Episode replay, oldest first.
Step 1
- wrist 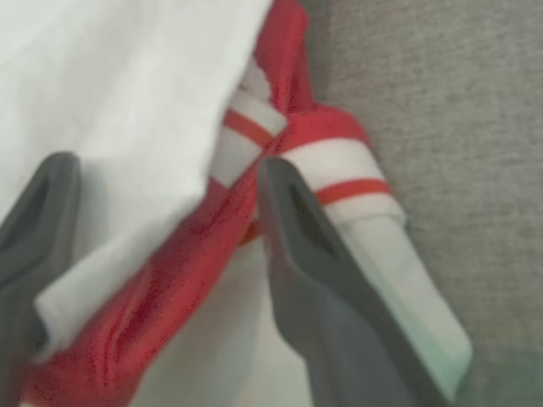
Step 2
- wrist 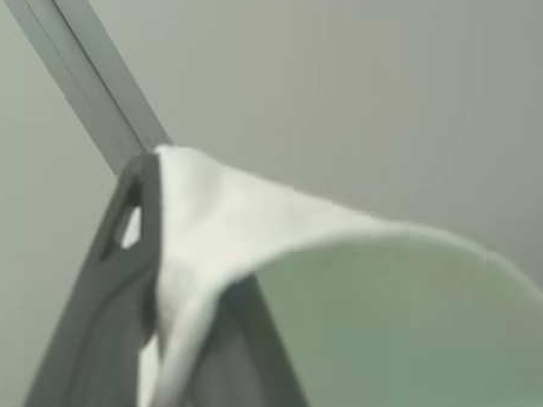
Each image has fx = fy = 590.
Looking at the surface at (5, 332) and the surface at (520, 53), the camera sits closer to the surface at (520, 53).
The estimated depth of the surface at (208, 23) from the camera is 487mm.
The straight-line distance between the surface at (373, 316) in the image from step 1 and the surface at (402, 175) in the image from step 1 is 63mm.
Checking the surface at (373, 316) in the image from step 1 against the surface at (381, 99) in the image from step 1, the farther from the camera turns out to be the surface at (381, 99) in the image from step 1.
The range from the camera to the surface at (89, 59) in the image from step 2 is 517mm.
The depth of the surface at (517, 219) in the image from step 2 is 538mm.
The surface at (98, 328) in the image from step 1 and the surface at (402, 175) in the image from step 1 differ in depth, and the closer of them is the surface at (98, 328) in the image from step 1.
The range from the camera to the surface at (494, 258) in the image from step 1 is 126mm.
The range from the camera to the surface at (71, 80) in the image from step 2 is 529mm.
